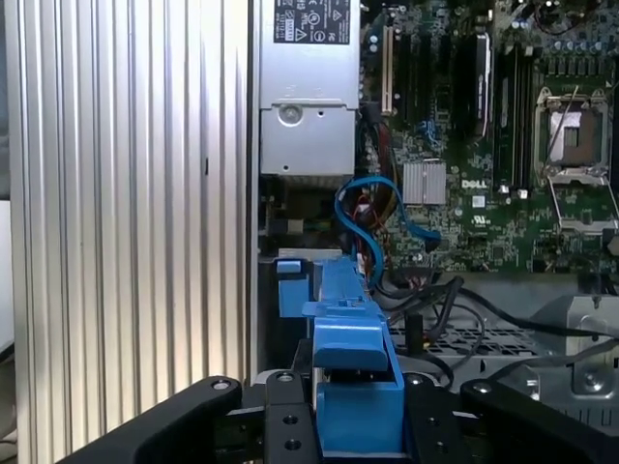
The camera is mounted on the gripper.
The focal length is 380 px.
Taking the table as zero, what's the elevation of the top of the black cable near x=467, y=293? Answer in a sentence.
The top of the black cable near x=467, y=293 is 12.1 centimeters above the table.
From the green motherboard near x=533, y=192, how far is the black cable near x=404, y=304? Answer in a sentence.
The black cable near x=404, y=304 lies at a distance from the green motherboard near x=533, y=192 of about 17.3 centimeters.
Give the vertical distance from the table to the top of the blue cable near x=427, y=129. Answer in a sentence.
The top of the blue cable near x=427, y=129 is 3.8 centimeters above the table.
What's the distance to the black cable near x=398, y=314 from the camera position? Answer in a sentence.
The camera is separated from the black cable near x=398, y=314 by 40.2 centimeters.
